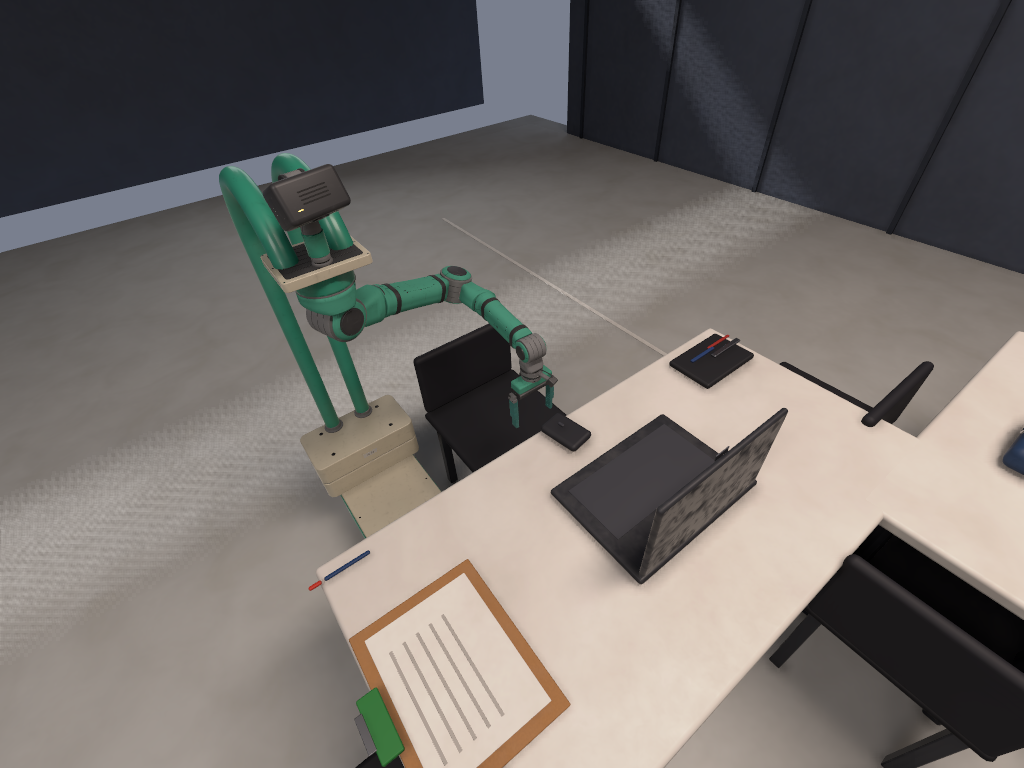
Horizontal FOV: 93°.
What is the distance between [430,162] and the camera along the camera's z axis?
5.90 m

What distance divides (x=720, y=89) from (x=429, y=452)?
14.838 feet

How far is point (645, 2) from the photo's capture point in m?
4.85

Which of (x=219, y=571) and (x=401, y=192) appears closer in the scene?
(x=219, y=571)

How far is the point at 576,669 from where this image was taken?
3.585ft

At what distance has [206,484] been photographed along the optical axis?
245.5cm

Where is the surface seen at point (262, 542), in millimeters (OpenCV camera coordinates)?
(-1135, 721, 2197)

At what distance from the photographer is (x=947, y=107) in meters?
3.43

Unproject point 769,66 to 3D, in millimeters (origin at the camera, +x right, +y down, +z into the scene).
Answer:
(2246, -2770, 4214)

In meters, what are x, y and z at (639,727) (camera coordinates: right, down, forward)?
(0.266, 0.716, 1.008)

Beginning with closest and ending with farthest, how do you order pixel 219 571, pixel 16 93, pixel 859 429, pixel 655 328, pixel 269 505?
pixel 859 429
pixel 219 571
pixel 269 505
pixel 655 328
pixel 16 93

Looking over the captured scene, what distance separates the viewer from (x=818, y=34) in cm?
383.8

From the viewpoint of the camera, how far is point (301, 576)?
2068 millimetres

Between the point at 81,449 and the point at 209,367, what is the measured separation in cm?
78.7

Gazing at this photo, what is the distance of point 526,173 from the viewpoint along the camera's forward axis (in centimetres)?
546.8

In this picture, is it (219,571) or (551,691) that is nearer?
(551,691)

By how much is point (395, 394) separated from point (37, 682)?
72.96 inches

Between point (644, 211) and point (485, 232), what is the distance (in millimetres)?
1527

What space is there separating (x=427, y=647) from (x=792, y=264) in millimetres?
3850

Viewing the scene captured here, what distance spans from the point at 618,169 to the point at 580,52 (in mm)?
1620

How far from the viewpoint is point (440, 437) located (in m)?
2.15

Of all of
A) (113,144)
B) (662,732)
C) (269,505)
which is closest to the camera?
(662,732)

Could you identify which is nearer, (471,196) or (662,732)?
(662,732)
